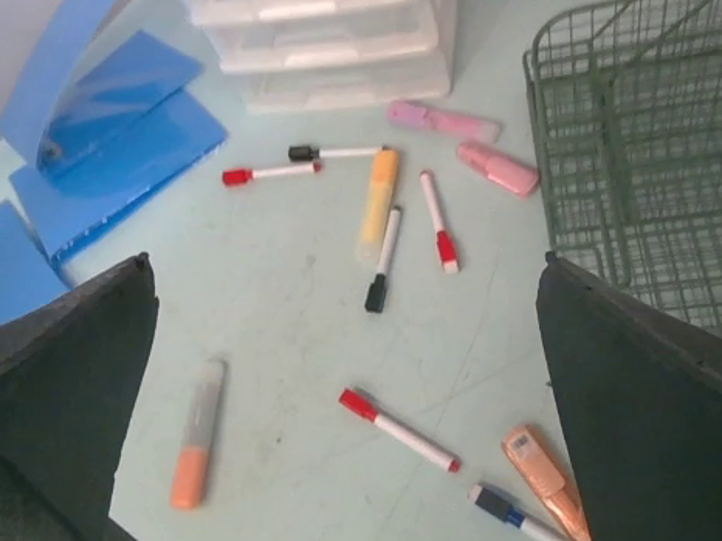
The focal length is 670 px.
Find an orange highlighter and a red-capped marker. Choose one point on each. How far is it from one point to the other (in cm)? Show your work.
Orange highlighter: pixel (199, 433), depth ≈ 54.5 cm
Red-capped marker: pixel (349, 400), depth ≈ 52.2 cm
Offset in the image plane ≈ 12.8 cm
Depth offset = 54.5 - 52.2 = 2.3 cm
Total distance = sqrt(offset in the image plane^2 + depth offset^2) = sqrt(12.8^2 + 2.3^2) = 13.0 cm
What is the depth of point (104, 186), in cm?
73.7
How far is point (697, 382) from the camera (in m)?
0.082
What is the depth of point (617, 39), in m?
0.669
